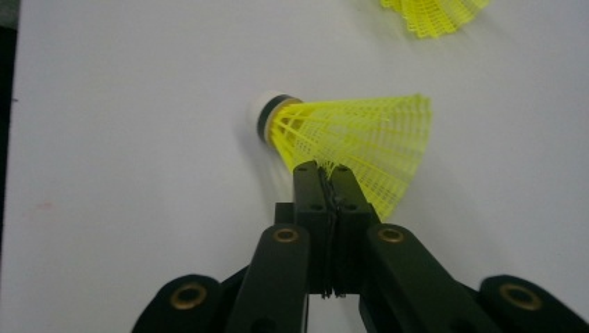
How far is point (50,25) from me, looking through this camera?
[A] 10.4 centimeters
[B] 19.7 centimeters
B
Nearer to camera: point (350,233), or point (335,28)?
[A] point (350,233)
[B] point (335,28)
A
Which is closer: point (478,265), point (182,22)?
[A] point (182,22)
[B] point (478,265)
B
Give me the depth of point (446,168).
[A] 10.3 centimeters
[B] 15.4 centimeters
B
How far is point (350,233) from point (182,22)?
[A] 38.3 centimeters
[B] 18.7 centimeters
B
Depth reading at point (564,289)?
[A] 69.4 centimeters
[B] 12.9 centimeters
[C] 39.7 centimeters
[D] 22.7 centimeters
B
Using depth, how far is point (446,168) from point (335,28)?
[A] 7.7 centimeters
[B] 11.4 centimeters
B
